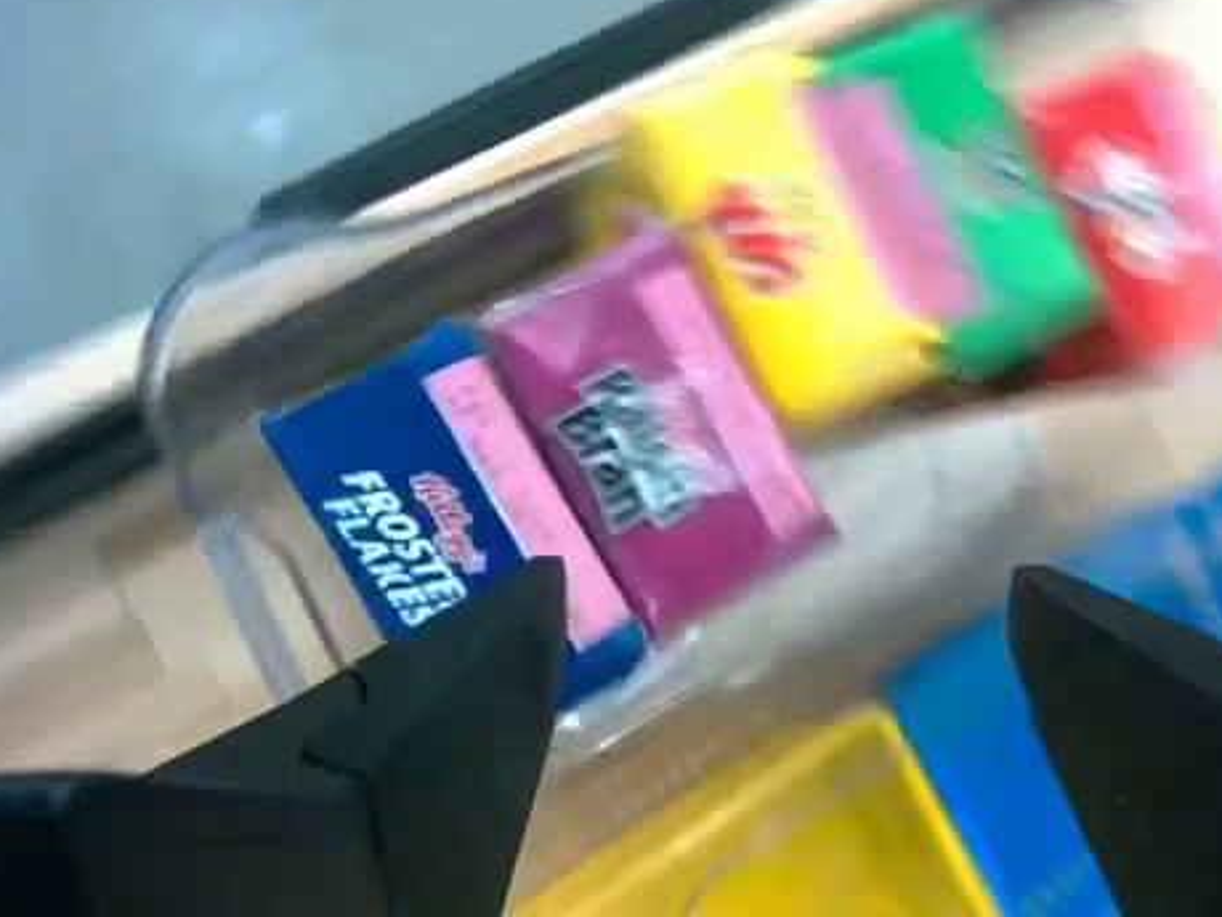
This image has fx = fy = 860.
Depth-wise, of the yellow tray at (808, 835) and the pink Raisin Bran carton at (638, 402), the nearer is the pink Raisin Bran carton.
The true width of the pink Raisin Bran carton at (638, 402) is 4.0cm.
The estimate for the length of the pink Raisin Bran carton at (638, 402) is 6.5cm.
